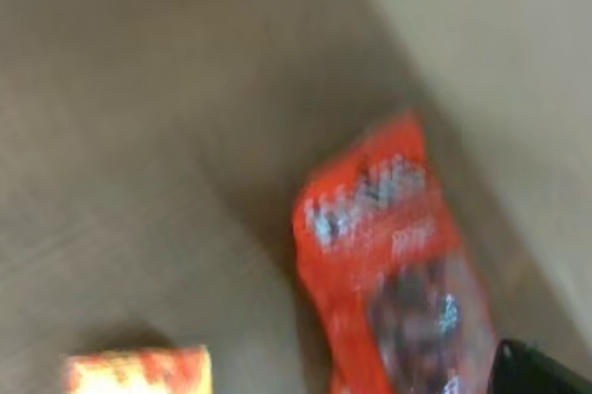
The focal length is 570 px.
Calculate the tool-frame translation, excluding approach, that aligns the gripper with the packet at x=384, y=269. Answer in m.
right by 0.074 m, then down by 0.095 m
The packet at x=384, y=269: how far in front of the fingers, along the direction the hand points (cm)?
16.0 cm
